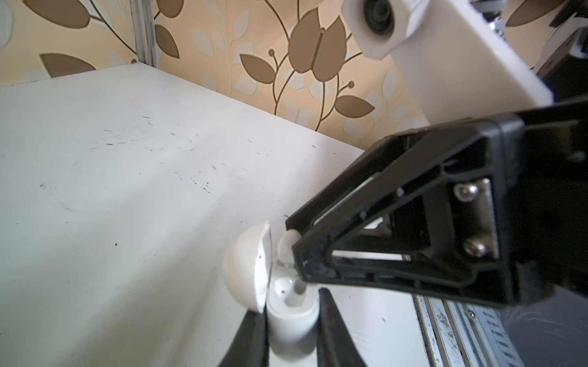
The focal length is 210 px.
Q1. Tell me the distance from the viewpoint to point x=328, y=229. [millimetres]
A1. About 80 millimetres from the camera.

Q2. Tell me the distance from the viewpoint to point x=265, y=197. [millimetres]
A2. About 333 millimetres from the camera.

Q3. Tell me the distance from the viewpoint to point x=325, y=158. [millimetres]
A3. About 482 millimetres from the camera.

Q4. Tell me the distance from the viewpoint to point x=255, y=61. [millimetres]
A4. About 579 millimetres from the camera.

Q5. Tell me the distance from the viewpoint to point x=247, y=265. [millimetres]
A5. About 78 millimetres from the camera.

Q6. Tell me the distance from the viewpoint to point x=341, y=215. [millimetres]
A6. About 81 millimetres from the camera.

